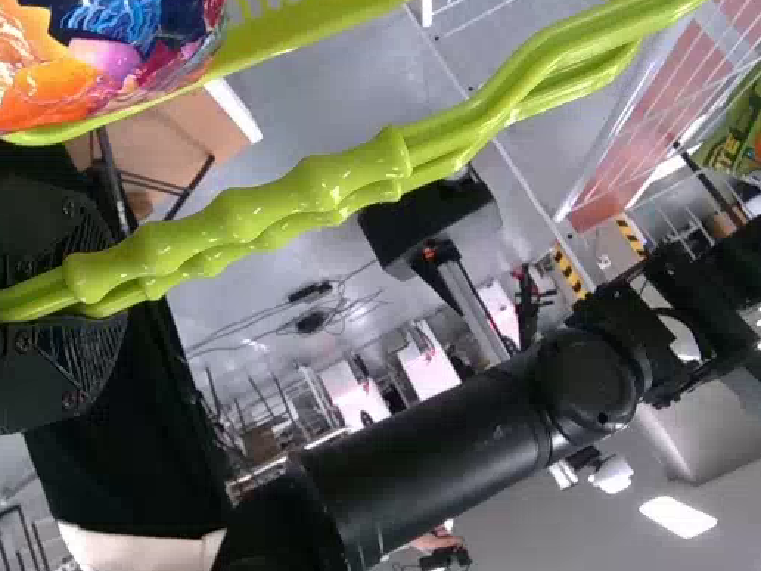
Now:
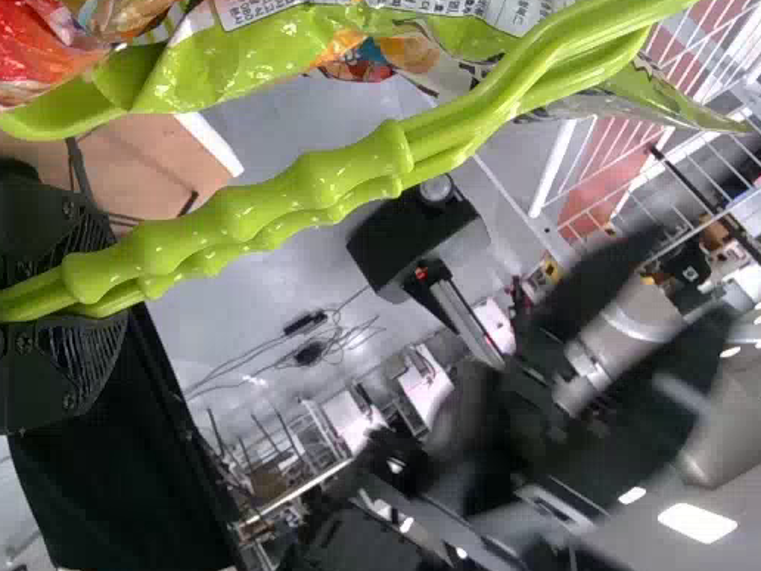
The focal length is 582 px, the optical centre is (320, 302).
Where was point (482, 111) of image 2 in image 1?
moved
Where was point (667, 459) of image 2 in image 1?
moved
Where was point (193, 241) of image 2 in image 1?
moved
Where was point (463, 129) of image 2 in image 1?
moved
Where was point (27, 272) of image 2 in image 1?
on the gripper
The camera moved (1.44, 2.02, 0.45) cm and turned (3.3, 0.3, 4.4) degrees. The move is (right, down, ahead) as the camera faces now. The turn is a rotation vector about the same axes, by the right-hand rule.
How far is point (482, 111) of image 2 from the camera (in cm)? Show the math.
Same point in image 1: it moved, so can't triangulate
Estimated depth: about 15.1 cm
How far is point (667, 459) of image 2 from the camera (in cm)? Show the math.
Same point in image 1: it moved, so can't triangulate
Estimated depth: about 21.7 cm
